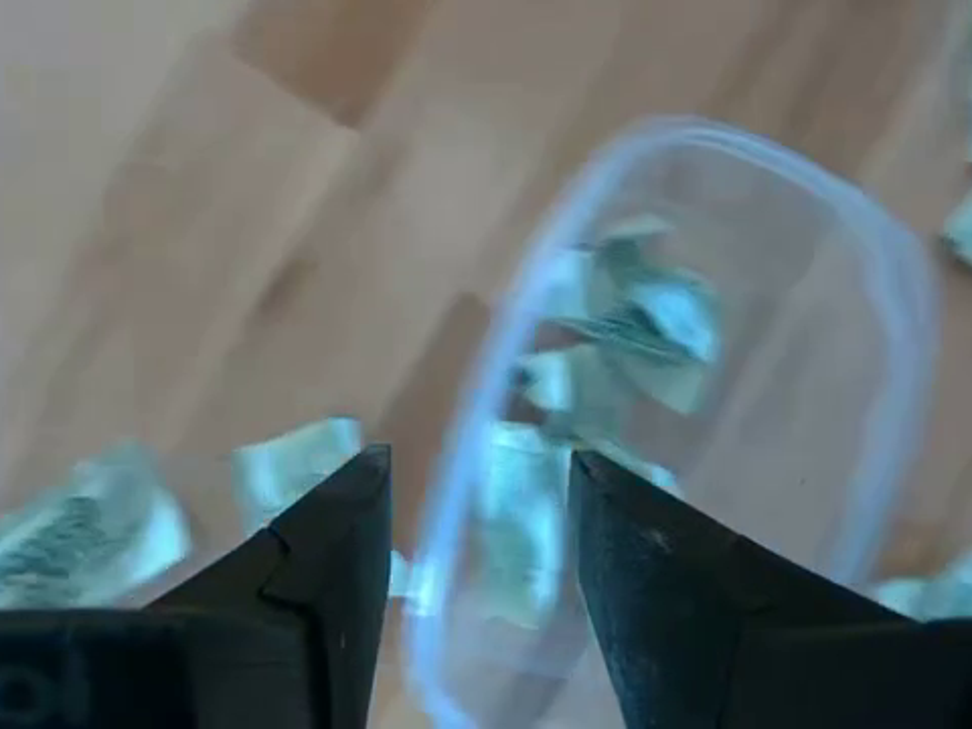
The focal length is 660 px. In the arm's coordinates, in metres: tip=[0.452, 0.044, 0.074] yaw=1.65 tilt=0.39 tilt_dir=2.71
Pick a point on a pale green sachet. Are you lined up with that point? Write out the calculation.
Pale green sachet: at (98, 535)
Where the gripper would land: (418, 440)
Offset right in the image ≈ -0.080 m
Offset up in the image ≈ -0.021 m
Image right, in the arm's axes = (cos(yaw), sin(yaw)) = (cos(1.65), sin(1.65)) = (-0.079, 0.997)
Image up, in the arm's axes = (-sin(yaw), cos(yaw)) = (-0.997, -0.079)
Move = offset right * image right + offset up * image up = -0.080 * (-0.079, 0.997) + (-0.021) * (-0.997, -0.079) = (0.027, -0.078) m
Goal = tip + move = (0.452, 0.044) + (0.027, -0.078) = (0.479, -0.034) m
Length of the move = sqrt(0.027^2 + (-0.078)^2) = 0.083 m
Lined up (within 0.02 m)? 0.083 >= 0.02, so no
